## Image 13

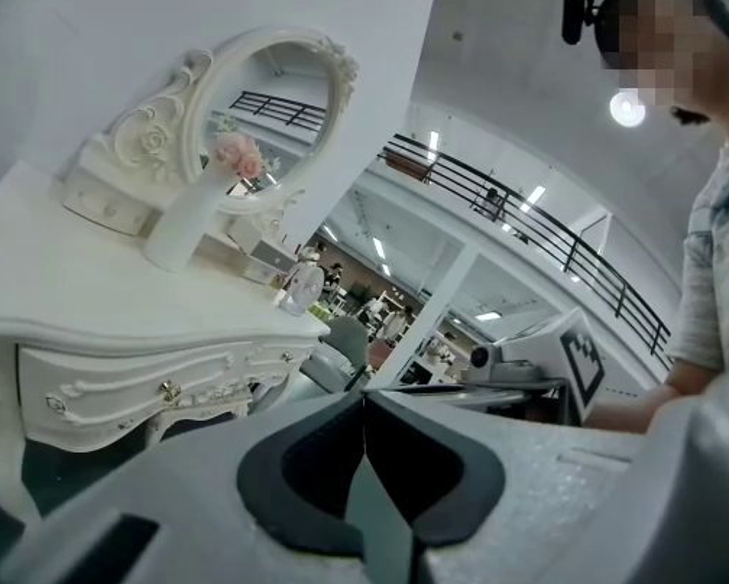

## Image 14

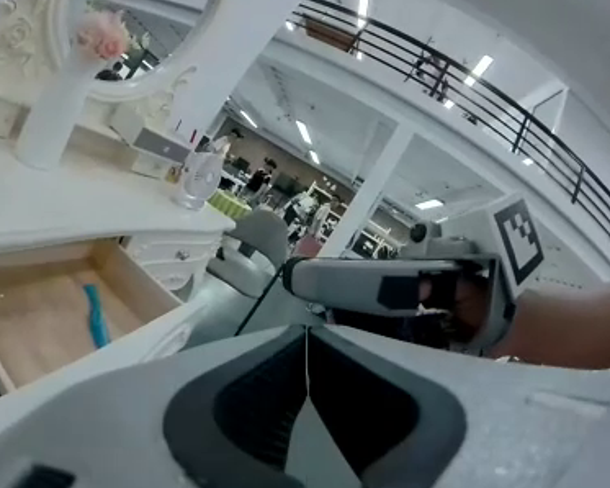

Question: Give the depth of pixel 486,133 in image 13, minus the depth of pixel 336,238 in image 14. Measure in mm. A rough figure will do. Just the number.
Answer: 501

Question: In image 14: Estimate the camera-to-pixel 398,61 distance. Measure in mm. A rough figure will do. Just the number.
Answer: 2819

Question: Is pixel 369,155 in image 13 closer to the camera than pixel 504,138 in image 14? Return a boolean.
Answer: true

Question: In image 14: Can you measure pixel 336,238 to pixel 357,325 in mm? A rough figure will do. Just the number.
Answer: 2739

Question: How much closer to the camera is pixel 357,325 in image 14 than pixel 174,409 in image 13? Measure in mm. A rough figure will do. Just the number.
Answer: 288

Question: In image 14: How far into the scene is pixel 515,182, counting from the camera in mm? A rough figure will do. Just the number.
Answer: 2480

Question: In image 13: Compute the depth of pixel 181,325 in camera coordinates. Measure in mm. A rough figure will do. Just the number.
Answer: 260

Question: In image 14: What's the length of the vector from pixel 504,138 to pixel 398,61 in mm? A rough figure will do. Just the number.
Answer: 1857

